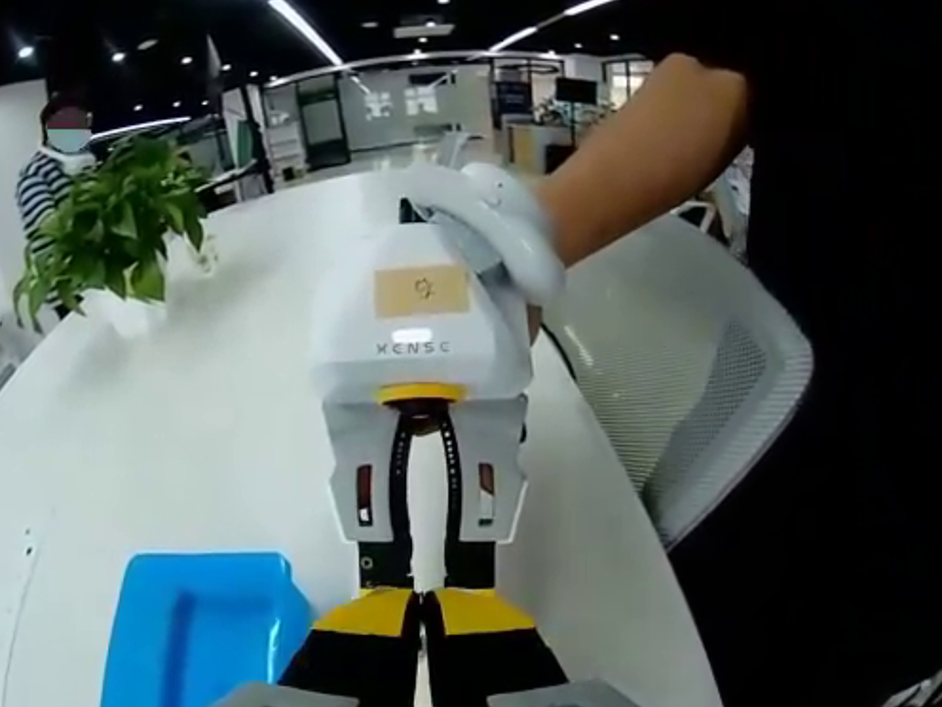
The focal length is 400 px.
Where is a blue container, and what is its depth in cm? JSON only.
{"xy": [207, 624], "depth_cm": 21.5}
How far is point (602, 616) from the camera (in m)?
0.199
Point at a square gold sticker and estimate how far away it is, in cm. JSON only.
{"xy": [405, 291], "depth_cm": 13.3}
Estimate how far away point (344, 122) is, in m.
4.660
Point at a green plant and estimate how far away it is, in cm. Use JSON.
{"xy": [118, 211], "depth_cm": 40.4}
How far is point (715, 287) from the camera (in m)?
0.247
